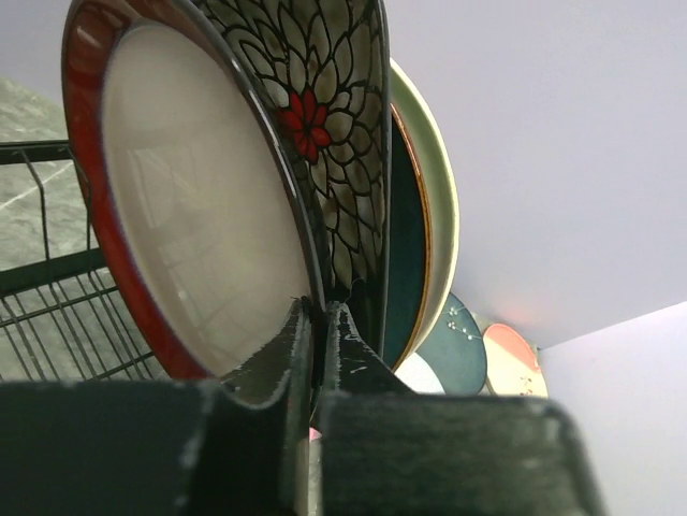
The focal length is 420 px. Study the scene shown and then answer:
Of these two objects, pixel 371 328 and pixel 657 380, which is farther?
pixel 657 380

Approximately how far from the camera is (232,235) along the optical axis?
19.4 centimetres

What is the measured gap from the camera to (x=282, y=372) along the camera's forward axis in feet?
0.276

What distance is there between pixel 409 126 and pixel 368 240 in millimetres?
64

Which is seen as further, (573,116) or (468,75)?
(573,116)

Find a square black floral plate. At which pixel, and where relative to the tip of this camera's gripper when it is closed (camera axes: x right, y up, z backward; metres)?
(327, 141), offset (0.001, 0.062, -0.008)

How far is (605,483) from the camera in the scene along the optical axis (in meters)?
0.801

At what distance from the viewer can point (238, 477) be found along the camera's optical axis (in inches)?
1.81

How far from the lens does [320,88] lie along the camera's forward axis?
6.04 inches

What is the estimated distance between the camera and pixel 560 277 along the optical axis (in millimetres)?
781

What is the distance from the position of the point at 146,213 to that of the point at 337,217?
0.437ft

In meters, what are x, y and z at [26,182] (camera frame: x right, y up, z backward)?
(-0.345, 0.086, -0.454)

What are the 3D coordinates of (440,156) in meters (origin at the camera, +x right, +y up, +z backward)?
(0.043, 0.045, -0.182)

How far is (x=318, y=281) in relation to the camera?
13.8 centimetres

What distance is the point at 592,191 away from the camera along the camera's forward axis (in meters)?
0.612

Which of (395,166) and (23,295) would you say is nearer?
(395,166)

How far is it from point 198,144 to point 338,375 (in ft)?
0.487

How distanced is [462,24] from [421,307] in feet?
1.276

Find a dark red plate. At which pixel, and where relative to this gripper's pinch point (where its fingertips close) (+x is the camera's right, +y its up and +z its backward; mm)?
[184,215], offset (-75, 41, -67)
